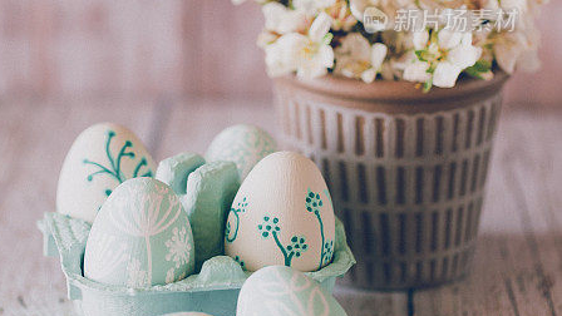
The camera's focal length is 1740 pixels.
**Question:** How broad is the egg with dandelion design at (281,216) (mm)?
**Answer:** 41

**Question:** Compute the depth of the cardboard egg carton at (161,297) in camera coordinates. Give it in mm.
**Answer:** 665

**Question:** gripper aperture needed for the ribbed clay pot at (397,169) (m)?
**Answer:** 0.101

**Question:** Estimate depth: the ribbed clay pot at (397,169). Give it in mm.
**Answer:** 742

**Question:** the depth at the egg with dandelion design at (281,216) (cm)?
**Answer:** 67.7

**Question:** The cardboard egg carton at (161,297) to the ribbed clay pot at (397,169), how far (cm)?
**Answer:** 13.1

